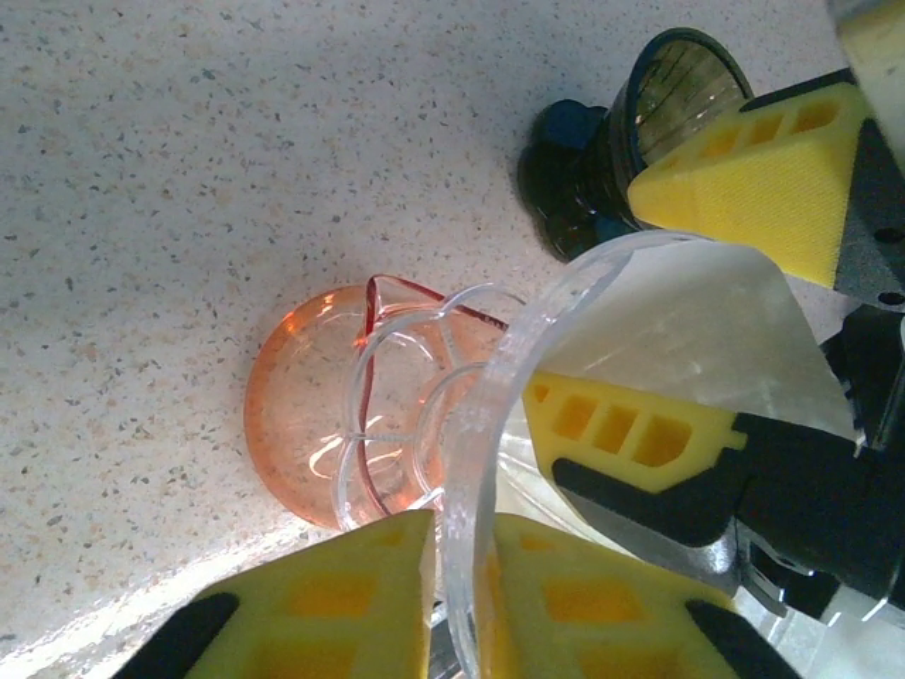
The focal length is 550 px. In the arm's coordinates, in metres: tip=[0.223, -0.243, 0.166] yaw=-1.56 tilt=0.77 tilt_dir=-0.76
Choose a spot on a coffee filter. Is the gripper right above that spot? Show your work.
Coffee filter: at (706, 318)
Where the gripper would land: (247, 437)
Error right in the image ~ 0.063 m
Error up in the image ~ 0.041 m
Image right, in the arm's axes = (cos(yaw), sin(yaw)) = (cos(-1.56), sin(-1.56)) = (0.011, -1.000)
Image up, in the arm's axes = (-sin(yaw), cos(yaw)) = (1.000, 0.011)
Move = error right * image right + error up * image up = 0.063 * (0.011, -1.000) + 0.041 * (1.000, 0.011) = (0.042, -0.063) m
Target = tip + move = (0.223, -0.243) + (0.042, -0.063) = (0.265, -0.306) m
Distance to move = sqrt(0.042**2 + (-0.063)**2) = 0.076 m
Lined up (within 0.02 m)? 0.076 >= 0.02, so no
